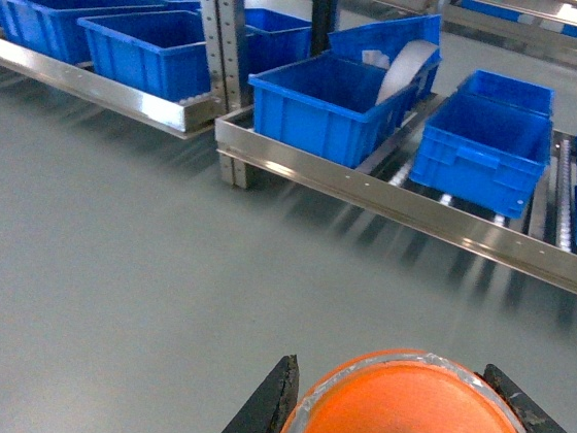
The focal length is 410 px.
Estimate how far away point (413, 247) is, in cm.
148.9
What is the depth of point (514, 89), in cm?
169.4
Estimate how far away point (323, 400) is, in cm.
7.0
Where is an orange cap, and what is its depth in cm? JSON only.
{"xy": [398, 422], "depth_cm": 6.8}
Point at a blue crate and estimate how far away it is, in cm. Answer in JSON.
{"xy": [485, 148], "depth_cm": 101.7}
